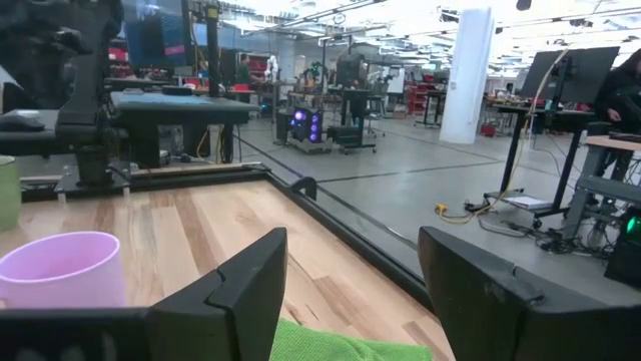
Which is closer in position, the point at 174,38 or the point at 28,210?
the point at 28,210

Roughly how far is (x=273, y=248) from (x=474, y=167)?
16.522ft

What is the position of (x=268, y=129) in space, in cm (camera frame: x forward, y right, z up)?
(586.6, -94.0, 94.3)

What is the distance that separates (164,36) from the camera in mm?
989

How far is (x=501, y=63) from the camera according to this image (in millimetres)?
5568

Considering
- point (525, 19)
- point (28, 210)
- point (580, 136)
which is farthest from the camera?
point (525, 19)

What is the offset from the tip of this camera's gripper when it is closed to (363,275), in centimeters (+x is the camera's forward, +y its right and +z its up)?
(33.6, 4.7, -10.9)

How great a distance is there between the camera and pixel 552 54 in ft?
8.970

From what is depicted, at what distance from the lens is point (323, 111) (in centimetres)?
491.9

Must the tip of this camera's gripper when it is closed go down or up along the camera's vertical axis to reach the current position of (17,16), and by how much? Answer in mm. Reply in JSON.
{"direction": "up", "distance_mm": 237}

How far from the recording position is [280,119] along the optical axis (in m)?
5.344

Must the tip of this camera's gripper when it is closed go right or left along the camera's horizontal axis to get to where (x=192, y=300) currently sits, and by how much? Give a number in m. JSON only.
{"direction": "left", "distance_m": 0.035}

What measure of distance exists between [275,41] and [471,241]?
452.9 centimetres

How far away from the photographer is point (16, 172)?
50.6cm

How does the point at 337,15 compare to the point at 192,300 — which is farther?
the point at 337,15

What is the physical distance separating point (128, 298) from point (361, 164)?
165.40 inches

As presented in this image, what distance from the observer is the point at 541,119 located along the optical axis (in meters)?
2.734

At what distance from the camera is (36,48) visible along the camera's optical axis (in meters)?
0.459

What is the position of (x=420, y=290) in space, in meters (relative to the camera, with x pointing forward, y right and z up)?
(0.400, 0.122, -0.133)

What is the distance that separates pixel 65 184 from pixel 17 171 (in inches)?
5.47

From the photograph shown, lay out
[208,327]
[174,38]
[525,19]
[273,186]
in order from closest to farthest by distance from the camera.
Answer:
[208,327], [273,186], [174,38], [525,19]

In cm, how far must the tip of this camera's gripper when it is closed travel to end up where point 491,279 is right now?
4.9

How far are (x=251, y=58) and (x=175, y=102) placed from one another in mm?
4623

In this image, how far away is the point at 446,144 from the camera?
583.1cm

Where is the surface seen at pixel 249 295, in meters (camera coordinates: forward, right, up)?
(0.069, -0.015, -0.024)

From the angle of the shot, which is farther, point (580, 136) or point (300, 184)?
point (580, 136)

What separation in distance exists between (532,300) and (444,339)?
1.079 feet
